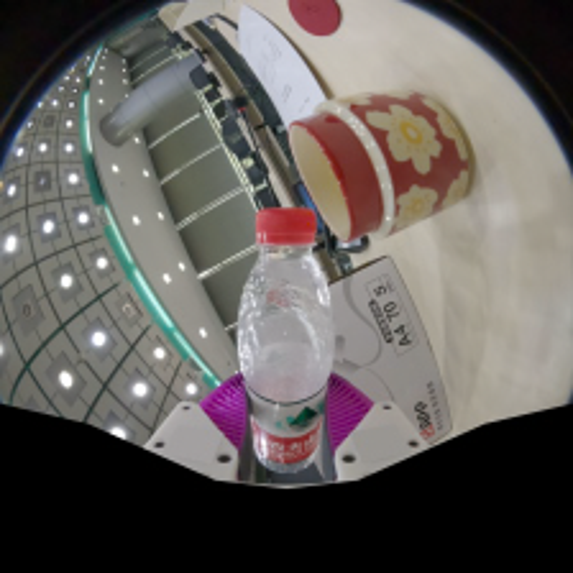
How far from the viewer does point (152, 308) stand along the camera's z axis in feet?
9.789

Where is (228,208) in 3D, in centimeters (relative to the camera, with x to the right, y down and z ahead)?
(-135.0, -175.7, 479.1)

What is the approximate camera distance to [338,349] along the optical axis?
0.878ft

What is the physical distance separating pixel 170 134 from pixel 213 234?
3.242 metres

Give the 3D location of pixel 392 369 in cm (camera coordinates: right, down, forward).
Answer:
(13.6, 11.0, 25.3)

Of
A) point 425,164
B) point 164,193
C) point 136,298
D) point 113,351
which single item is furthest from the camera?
point 164,193

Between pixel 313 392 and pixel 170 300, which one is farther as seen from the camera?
pixel 170 300

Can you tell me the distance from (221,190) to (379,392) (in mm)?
5298

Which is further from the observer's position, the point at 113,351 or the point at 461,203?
the point at 113,351

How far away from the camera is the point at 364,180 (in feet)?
0.270

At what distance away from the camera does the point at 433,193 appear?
0.085 m

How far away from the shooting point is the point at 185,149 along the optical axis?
442.0cm

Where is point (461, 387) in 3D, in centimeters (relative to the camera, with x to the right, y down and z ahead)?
(21.1, 12.4, 18.3)

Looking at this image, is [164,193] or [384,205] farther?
[164,193]

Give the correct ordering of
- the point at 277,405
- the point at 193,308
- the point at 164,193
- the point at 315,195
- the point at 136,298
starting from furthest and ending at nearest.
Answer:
the point at 164,193
the point at 193,308
the point at 136,298
the point at 315,195
the point at 277,405

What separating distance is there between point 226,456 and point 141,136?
7.010 meters

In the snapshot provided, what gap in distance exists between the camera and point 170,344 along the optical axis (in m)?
2.971

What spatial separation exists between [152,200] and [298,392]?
5275 mm

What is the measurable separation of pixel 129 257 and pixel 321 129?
3.656 metres

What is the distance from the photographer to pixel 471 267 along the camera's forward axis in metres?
0.126

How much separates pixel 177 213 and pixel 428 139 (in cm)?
568.6

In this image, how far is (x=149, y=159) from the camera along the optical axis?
430.1cm

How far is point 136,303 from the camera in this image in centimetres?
260.4
